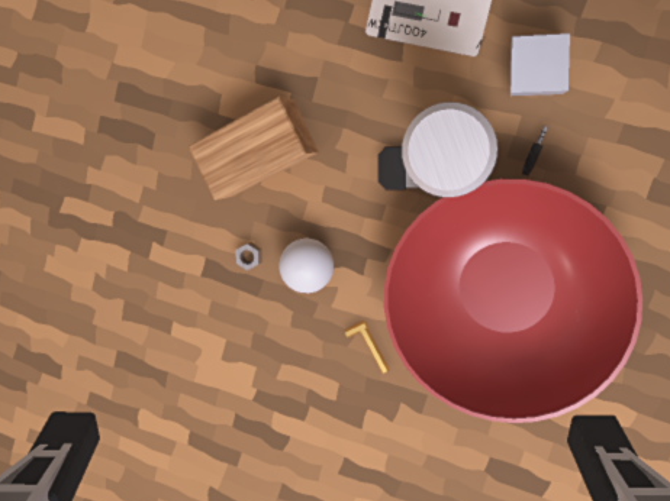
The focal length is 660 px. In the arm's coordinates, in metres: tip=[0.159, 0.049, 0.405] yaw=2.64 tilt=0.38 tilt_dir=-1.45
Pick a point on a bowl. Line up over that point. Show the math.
Bowl: at (514, 301)
Spot straight below the gripper: (447, 222)
Gap right in the picture ~ 0.051 m
Gap up in the picture ~ -0.061 m
Picture right, in the arm's axes = (cos(yaw), sin(yaw)) = (cos(2.64), sin(2.64)) = (-0.877, 0.481)
Picture up, in the arm's axes = (-sin(yaw), cos(yaw)) = (-0.481, -0.877)
Move = gap right * picture right + gap up * picture up = 0.051 * (-0.877, 0.481) + (-0.061) * (-0.481, -0.877) = (-0.015, 0.078) m
Target = tip + move = (0.159, 0.049) + (-0.015, 0.078) = (0.144, 0.127) m
Length of the move = sqrt((-0.015)**2 + 0.078**2) = 0.079 m
Lined up already (within 0.02 m)? 0.079 >= 0.02, so no
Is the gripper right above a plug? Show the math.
Plug: at (393, 170)
Spot straight below the gripper: (447, 222)
Gap right in the picture ~ -0.043 m
Gap up in the picture ~ 0.037 m
Picture right, in the arm's axes = (cos(yaw), sin(yaw)) = (cos(2.64), sin(2.64)) = (-0.877, 0.481)
Picture up, in the arm's axes = (-sin(yaw), cos(yaw)) = (-0.481, -0.877)
Move = gap right * picture right + gap up * picture up = -0.043 * (-0.877, 0.481) + 0.037 * (-0.481, -0.877) = (0.020, -0.053) m
Target = tip + move = (0.159, 0.049) + (0.020, -0.053) = (0.179, -0.004) m
Length of the move = sqrt(0.020**2 + (-0.053)**2) = 0.057 m
Lined up (within 0.02 m)? 0.057 >= 0.02, so no
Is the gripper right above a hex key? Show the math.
Hex key: at (369, 342)
Spot straight below the gripper: (447, 222)
Gap right in the picture ~ -0.061 m
Gap up in the picture ~ -0.102 m
Picture right, in the arm's axes = (cos(yaw), sin(yaw)) = (cos(2.64), sin(2.64)) = (-0.877, 0.481)
Picture up, in the arm's axes = (-sin(yaw), cos(yaw)) = (-0.481, -0.877)
Move = gap right * picture right + gap up * picture up = -0.061 * (-0.877, 0.481) + (-0.102) * (-0.481, -0.877) = (0.103, 0.060) m
Target = tip + move = (0.159, 0.049) + (0.103, 0.060) = (0.262, 0.109) m
Length of the move = sqrt(0.103**2 + 0.060**2) = 0.119 m
Lined up (within 0.02 m)? 0.119 >= 0.02, so no
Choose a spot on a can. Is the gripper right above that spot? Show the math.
Can: at (450, 149)
Spot straight below the gripper: (447, 222)
Gap right in the picture ~ 0.007 m
Gap up in the picture ~ 0.055 m
Picture right, in the arm's axes = (cos(yaw), sin(yaw)) = (cos(2.64), sin(2.64)) = (-0.877, 0.481)
Picture up, in the arm's axes = (-sin(yaw), cos(yaw)) = (-0.481, -0.877)
Move = gap right * picture right + gap up * picture up = 0.007 * (-0.877, 0.481) + 0.055 * (-0.481, -0.877) = (-0.033, -0.045) m
Target = tip + move = (0.159, 0.049) + (-0.033, -0.045) = (0.126, 0.004) m
Length of the move = sqrt((-0.033)**2 + (-0.045)**2) = 0.056 m
Lined up (within 0.02 m)? 0.056 >= 0.02, so no
